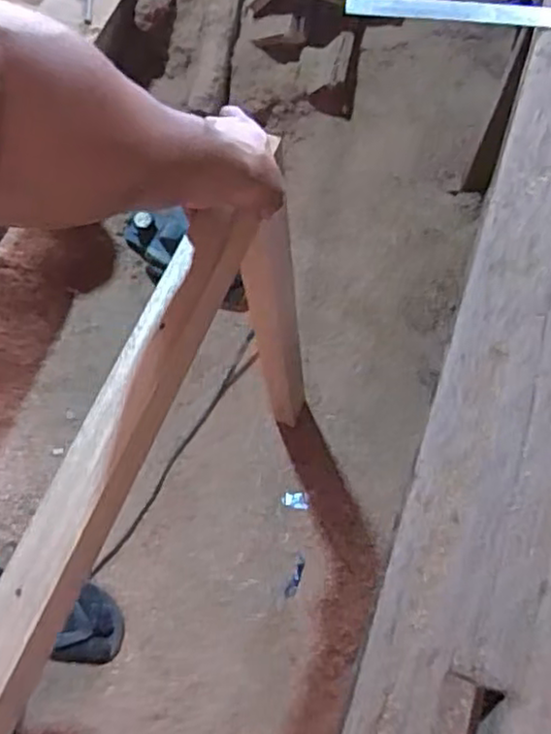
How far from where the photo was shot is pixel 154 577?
1.227 meters

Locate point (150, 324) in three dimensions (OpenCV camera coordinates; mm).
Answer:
(-104, -37, 563)

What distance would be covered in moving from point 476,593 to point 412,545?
0.159 ft

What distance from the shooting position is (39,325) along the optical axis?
135.0 cm

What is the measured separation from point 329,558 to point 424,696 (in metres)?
0.778

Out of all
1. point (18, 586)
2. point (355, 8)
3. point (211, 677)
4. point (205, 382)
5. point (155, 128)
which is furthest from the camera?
point (205, 382)

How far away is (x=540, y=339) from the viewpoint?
0.529 metres

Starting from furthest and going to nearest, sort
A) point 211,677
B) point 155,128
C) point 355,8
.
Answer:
point 211,677 > point 355,8 > point 155,128

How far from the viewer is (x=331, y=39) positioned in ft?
4.283

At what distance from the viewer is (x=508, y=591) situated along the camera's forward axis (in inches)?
18.53

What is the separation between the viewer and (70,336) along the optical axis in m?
1.359

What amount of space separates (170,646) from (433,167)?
1031mm

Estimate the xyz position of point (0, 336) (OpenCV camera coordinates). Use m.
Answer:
(-0.548, -0.064, 1.337)

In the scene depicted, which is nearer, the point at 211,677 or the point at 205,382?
the point at 211,677

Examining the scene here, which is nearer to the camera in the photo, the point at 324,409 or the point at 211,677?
the point at 211,677

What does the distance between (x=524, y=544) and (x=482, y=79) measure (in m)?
1.125

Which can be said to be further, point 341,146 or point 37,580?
point 341,146

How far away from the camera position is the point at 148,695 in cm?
115.5

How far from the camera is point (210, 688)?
3.802 ft

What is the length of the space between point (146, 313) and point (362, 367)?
833 millimetres

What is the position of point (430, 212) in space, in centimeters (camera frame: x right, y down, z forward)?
(31.7, -32.5, 141.3)

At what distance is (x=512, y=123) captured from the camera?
60.3 cm

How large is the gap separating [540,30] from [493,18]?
4.6 centimetres
